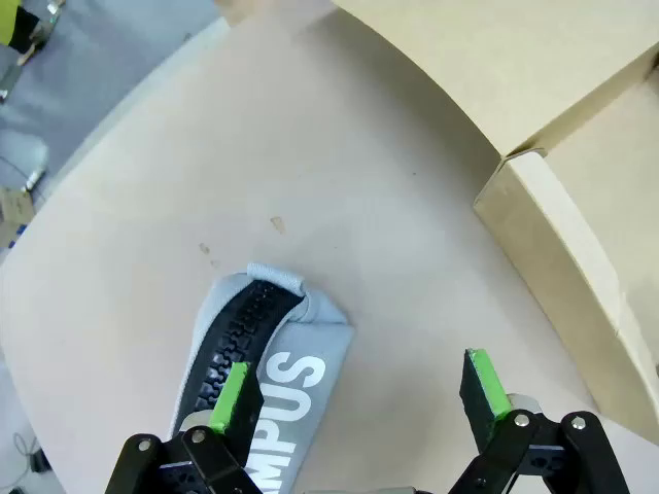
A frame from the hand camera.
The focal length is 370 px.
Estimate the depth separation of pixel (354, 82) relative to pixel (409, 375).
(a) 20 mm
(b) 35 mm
b

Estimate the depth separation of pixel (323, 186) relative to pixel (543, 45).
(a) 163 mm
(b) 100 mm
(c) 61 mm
b

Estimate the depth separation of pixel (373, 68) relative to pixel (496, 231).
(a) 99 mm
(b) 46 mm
b

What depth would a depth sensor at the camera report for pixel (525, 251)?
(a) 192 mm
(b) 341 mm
a

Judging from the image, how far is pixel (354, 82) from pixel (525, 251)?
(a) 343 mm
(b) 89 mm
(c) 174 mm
c

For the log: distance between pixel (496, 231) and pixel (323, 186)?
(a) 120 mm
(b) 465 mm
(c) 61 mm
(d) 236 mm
a

